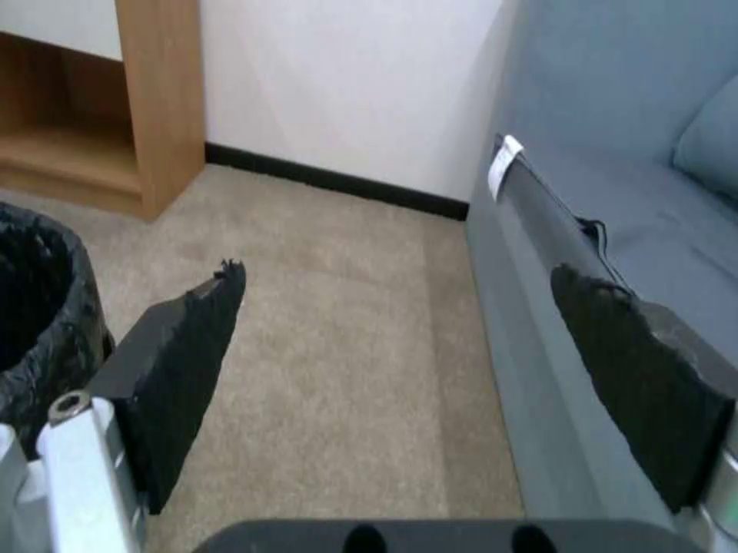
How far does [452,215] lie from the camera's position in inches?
46.65

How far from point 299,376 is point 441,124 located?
27.59 inches

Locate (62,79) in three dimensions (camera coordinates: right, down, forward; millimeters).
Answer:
(-842, -407, 1024)

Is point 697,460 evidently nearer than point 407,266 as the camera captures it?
Yes

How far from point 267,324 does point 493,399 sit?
1.464 feet

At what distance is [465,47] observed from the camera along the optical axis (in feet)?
3.218

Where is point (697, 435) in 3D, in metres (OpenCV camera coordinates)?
(0.066, 0.024, 0.076)

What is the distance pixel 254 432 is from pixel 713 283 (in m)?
0.612

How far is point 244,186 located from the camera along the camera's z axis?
1.087 m

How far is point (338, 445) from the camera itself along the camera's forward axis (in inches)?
23.04

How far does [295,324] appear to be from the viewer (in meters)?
0.746

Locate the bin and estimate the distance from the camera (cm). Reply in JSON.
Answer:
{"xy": [38, 293], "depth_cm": 40.1}

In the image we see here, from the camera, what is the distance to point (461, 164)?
3.688 ft

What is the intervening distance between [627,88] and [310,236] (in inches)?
30.73

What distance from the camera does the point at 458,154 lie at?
111.1cm

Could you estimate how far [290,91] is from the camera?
3.476 feet

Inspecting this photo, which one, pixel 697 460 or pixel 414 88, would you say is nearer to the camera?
pixel 697 460

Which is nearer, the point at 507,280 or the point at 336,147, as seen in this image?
the point at 507,280
